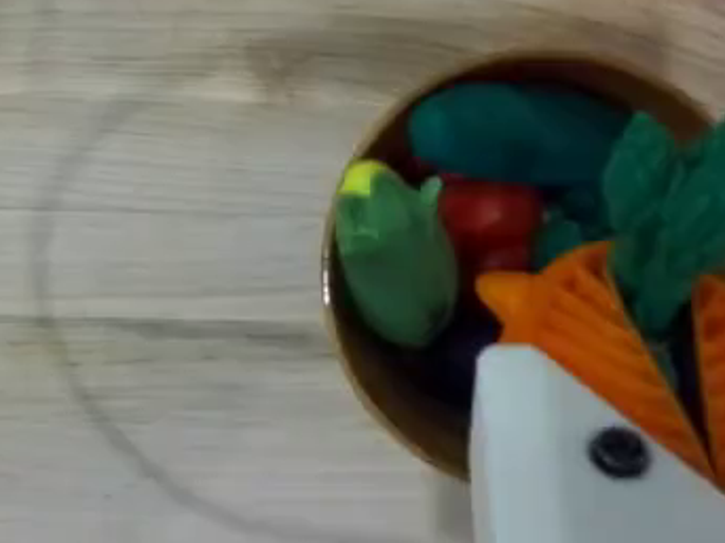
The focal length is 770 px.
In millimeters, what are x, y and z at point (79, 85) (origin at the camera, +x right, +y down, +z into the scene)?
(-123, -82, 358)

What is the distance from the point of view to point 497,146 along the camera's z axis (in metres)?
0.261

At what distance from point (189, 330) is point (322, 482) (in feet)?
0.292

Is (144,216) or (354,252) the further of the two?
(144,216)

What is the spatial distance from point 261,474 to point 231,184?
0.128 meters

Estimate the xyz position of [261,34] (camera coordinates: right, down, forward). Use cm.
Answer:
(-4.4, -10.4, 34.8)

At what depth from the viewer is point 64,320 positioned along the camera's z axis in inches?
14.02

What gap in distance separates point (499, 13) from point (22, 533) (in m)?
0.310

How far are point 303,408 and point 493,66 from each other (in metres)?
0.168

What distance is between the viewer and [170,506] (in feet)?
1.140

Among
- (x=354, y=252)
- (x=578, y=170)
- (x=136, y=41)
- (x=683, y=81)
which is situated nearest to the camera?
(x=354, y=252)

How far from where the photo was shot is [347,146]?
1.127 feet

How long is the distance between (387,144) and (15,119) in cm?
18.9

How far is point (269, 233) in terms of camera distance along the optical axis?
0.346 meters

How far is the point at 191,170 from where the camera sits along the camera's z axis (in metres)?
0.350

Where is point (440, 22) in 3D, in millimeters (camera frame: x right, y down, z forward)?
(35, -110, 340)

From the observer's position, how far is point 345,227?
23.2 cm

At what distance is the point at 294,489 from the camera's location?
342mm

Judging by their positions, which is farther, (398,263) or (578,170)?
(578,170)

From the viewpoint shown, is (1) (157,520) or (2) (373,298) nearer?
(2) (373,298)

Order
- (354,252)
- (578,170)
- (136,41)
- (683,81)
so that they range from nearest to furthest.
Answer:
1. (354,252)
2. (578,170)
3. (683,81)
4. (136,41)

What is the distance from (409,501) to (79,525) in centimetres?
14.5

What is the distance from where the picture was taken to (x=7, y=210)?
1.187 feet
